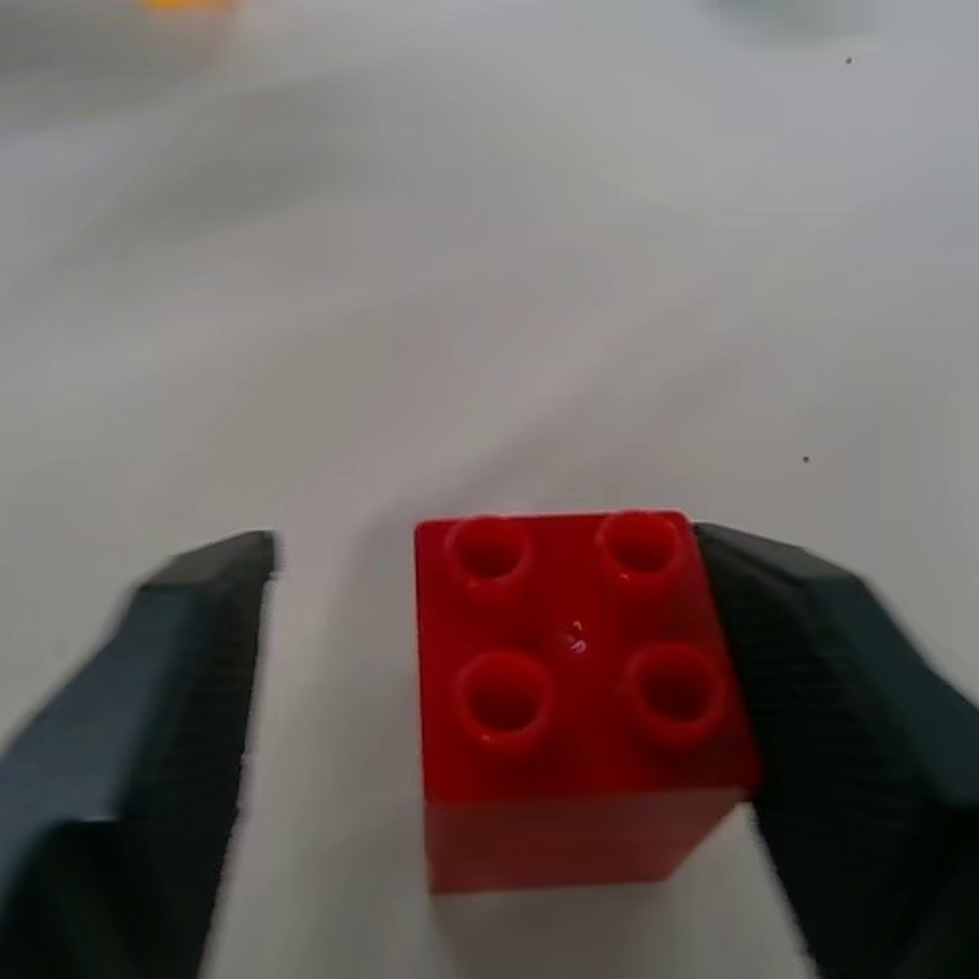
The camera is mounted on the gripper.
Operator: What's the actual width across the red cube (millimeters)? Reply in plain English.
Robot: The breadth of the red cube is about 33mm.
